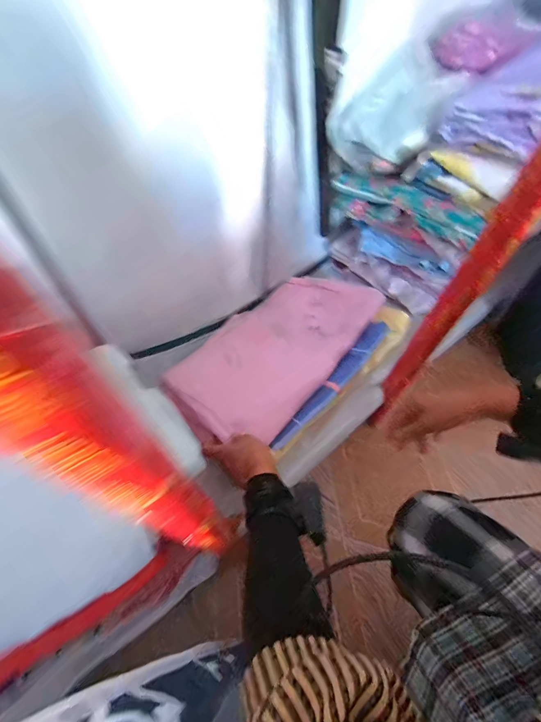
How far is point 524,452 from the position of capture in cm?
41.1

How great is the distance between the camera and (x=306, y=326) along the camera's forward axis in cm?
74.1

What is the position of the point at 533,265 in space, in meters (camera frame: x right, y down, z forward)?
(0.617, -0.224, 0.768)

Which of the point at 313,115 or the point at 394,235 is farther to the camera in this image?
the point at 394,235

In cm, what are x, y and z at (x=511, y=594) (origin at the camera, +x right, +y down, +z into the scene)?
(24.9, 24.0, 33.7)

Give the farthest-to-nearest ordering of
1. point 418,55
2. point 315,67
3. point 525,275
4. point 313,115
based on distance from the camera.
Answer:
point 525,275 → point 418,55 → point 313,115 → point 315,67

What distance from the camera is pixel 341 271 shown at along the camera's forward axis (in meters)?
0.943

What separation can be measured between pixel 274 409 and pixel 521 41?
0.940 metres

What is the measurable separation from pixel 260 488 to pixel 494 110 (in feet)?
2.288

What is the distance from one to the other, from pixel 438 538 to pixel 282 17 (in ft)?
2.297

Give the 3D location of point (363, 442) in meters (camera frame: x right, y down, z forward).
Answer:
(0.213, 0.187, 0.751)

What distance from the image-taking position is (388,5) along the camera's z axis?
905 millimetres

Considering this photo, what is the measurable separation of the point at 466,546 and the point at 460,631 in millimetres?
83

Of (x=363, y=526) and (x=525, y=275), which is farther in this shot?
(x=525, y=275)

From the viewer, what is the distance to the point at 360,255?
2.912ft

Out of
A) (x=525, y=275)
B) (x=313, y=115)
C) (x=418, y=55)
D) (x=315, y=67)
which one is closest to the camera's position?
(x=315, y=67)

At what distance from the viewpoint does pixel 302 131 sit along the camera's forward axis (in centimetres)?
54.4

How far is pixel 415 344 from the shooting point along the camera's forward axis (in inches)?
20.19

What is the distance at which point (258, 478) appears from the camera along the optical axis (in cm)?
42.9

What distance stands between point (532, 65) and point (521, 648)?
1.051m

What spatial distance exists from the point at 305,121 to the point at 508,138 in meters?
0.343

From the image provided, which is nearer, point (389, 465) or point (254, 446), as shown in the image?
point (254, 446)

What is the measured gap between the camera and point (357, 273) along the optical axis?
906 millimetres
